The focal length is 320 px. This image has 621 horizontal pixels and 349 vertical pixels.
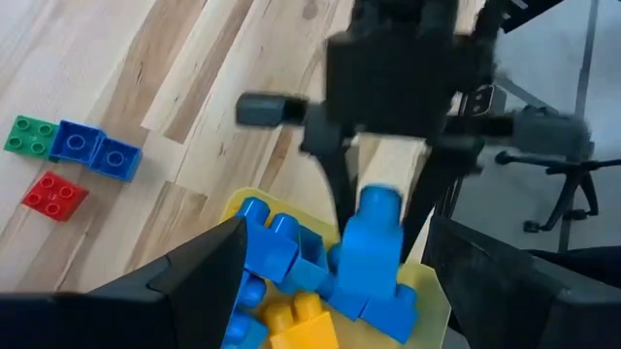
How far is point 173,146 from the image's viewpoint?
32.0 centimetres

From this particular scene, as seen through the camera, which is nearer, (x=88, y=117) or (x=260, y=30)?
(x=88, y=117)

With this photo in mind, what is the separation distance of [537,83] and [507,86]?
0.781ft

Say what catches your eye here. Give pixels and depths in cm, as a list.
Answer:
- blue block (374, 241): 18.0 cm

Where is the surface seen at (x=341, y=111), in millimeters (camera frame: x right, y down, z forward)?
(13, -29, 142)

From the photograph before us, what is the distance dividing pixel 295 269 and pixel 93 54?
284mm

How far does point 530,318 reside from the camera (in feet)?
0.209

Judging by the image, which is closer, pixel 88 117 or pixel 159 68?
pixel 88 117

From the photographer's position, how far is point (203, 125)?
1.091 ft

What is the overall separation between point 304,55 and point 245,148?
137 millimetres

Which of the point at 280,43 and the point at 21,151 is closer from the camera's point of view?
the point at 21,151

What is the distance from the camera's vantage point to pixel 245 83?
0.352 m

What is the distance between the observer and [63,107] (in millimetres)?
290

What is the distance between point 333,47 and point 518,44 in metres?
2.102

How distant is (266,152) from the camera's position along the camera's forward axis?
35.3 centimetres

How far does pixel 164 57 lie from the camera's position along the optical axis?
1.069 ft

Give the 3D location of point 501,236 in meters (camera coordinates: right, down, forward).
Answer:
(0.904, 0.282, 1.497)

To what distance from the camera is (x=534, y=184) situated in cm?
161.4
